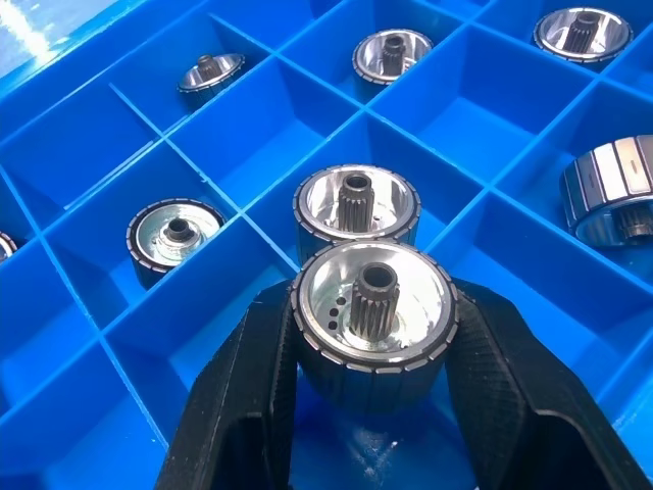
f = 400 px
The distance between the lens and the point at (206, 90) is 6.8in.
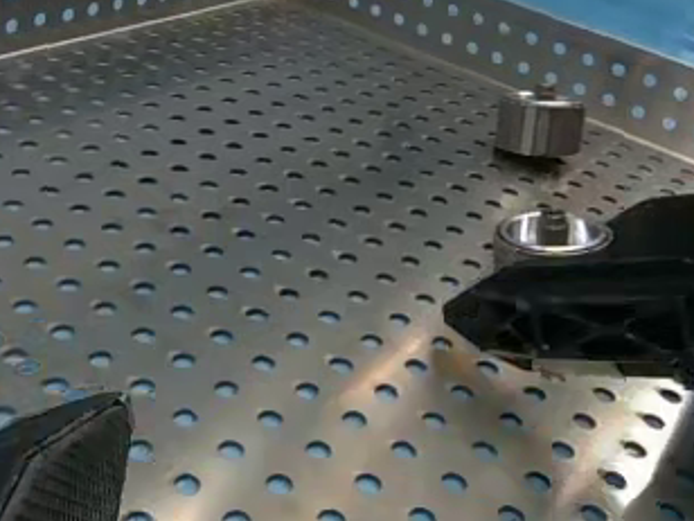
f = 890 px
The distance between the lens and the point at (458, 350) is 10.0in.
